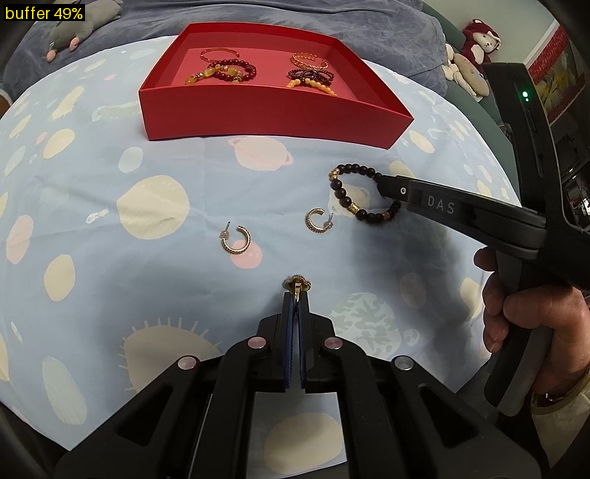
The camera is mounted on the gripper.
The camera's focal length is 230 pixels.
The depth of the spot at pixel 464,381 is 13.5 cm.
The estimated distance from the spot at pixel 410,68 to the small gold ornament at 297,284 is 119.5 cm.
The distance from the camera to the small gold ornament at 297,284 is 13.1 cm.
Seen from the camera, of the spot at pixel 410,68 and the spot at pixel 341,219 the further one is the spot at pixel 410,68.
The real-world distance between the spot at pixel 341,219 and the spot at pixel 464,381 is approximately 19.4 cm.
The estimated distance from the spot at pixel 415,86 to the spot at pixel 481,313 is 53.0 cm.
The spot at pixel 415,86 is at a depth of 41.2 cm.
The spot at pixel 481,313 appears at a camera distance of 17.1 cm.
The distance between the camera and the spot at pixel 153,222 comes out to 12.5 cm.
